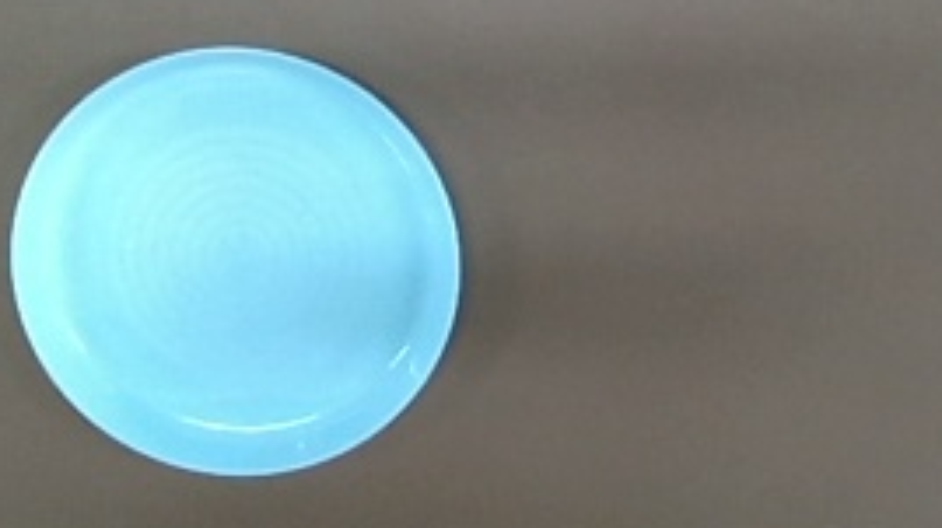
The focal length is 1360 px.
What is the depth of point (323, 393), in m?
0.587
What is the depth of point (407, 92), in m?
0.561
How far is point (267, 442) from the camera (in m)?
0.586
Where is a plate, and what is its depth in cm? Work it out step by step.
Pixel: (236, 229)
Edges: (12, 260), (456, 260)
Size in pixels = 456 − 12 = 444 px
Real size ≈ 18.7 cm
Distance = focal length × real size / size in pixels = 1360 × 18.7 / 444 = 57.3 cm
